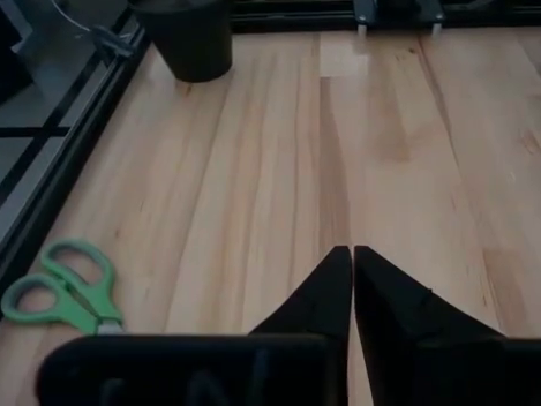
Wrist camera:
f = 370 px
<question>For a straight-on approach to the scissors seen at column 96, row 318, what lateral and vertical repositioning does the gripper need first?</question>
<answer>Left by 7.2 inches / down by 4.8 inches.</answer>
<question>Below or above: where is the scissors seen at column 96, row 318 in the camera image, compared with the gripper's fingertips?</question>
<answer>Below.</answer>
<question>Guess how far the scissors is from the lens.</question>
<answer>11.0 inches.</answer>
